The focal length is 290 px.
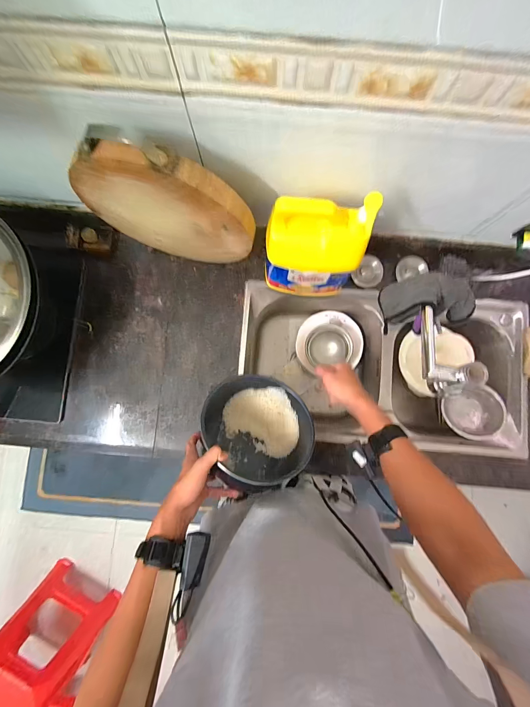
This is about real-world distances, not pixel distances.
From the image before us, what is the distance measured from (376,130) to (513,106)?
0.559ft

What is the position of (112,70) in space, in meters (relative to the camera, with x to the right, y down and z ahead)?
(-0.199, -0.371, 0.385)

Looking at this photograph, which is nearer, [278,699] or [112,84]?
[278,699]

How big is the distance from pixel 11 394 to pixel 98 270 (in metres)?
0.53

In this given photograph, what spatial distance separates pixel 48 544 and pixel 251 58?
214.1 centimetres

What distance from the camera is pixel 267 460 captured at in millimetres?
663

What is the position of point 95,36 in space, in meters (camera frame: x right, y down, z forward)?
(-0.203, -0.380, 0.353)

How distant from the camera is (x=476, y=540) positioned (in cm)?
37.0

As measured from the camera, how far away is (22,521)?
152.2 cm

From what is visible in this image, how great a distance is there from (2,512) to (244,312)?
1716mm

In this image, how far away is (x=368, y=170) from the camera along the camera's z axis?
0.53 m

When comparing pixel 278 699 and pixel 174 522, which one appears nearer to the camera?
pixel 278 699

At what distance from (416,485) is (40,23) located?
2.547 feet

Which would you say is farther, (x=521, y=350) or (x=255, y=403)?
(x=521, y=350)

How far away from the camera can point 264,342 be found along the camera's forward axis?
0.99 meters

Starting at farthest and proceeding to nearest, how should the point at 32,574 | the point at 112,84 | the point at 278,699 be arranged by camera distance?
the point at 32,574
the point at 112,84
the point at 278,699

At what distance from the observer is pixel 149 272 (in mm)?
802

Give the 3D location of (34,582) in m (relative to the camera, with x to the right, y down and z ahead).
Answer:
(-1.172, 1.162, 1.495)

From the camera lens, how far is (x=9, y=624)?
1135 mm

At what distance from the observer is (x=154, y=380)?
77.3 cm

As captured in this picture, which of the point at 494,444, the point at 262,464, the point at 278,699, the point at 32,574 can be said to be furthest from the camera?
the point at 32,574

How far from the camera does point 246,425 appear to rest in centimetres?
69.3

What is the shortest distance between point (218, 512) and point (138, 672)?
30.3cm
